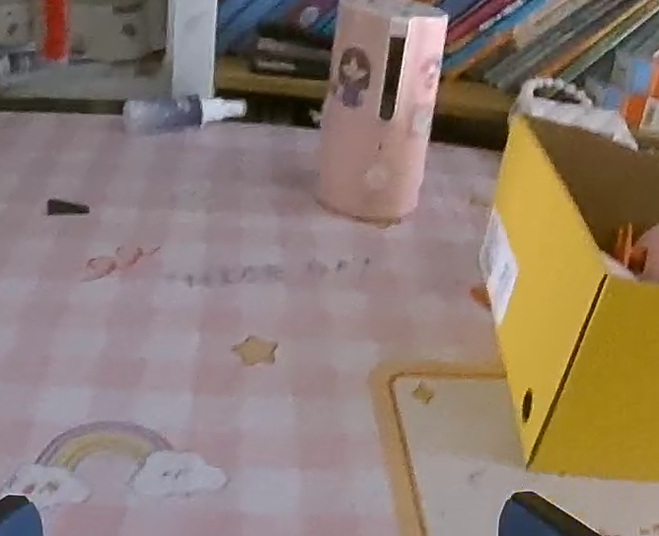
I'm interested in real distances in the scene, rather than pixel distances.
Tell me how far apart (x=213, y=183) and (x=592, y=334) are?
0.368 meters

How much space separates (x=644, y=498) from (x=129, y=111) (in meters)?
0.541

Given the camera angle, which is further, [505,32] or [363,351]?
[505,32]

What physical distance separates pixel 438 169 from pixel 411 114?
163 mm

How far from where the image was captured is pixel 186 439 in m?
0.351

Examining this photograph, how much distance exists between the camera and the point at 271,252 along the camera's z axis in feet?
1.703

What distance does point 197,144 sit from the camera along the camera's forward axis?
2.190 feet

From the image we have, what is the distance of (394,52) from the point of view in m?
0.506

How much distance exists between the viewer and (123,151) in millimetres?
637

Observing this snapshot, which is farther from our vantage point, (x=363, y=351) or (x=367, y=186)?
(x=367, y=186)

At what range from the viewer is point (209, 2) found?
0.672 metres

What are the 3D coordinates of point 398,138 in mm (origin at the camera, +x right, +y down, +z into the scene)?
(51, -96, 542)

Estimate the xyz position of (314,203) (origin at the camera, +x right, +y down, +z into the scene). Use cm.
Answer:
(-1.2, -5.1, 59.0)

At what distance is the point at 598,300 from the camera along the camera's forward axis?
0.311 metres

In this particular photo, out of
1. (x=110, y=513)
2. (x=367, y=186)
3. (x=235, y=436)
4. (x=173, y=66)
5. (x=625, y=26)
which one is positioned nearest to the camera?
(x=110, y=513)

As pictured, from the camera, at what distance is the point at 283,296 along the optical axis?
0.470 metres

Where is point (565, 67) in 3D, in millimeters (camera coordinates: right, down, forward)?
(276, -234, 807)

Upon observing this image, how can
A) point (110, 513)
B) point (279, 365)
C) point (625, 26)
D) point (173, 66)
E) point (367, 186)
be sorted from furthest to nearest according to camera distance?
point (625, 26) → point (173, 66) → point (367, 186) → point (279, 365) → point (110, 513)

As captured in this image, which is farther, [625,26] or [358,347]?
[625,26]

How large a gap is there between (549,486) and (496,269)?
0.169 m

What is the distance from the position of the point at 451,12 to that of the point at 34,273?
539 millimetres

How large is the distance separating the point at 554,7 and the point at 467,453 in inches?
23.29

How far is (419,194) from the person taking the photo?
636 millimetres
